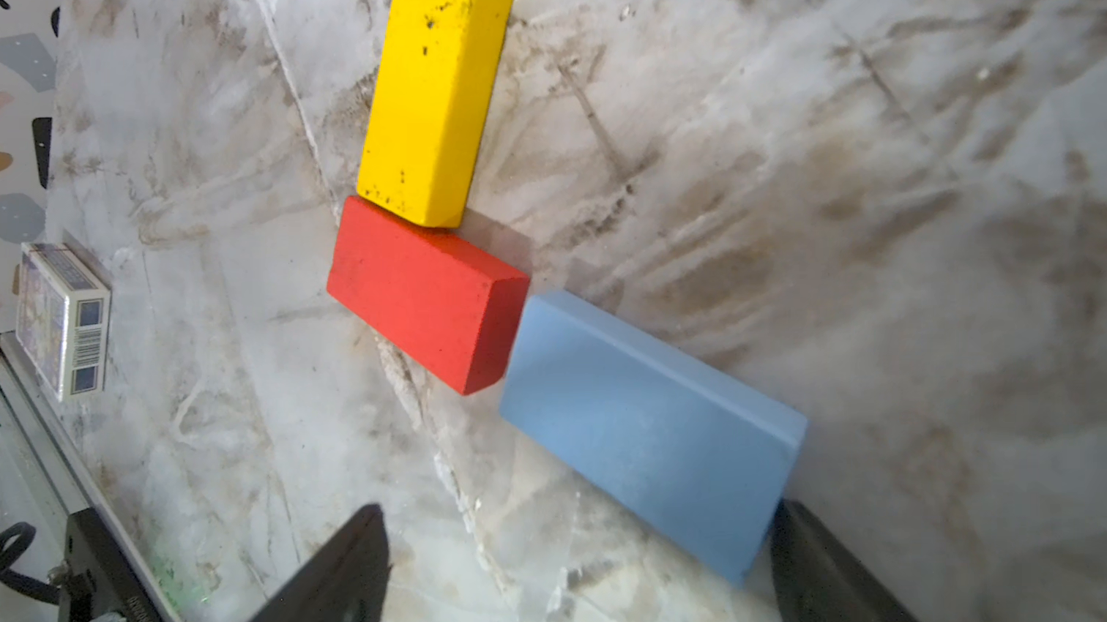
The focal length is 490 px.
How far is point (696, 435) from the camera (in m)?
0.090
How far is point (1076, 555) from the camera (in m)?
0.076
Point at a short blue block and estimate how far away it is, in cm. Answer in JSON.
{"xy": [649, 429], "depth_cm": 9.5}
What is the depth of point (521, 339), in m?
0.110
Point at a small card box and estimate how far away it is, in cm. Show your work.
Pixel: (64, 331)
Edges: (60, 402), (66, 245)
Apparent size = sqrt((66 - 60)^2 + (402 - 245)^2) = 157 px
Physical size: about 9.0 cm
Distance from the camera = focal length * physical size / apparent size = 490 * 9.0 / 157 = 28.1 cm
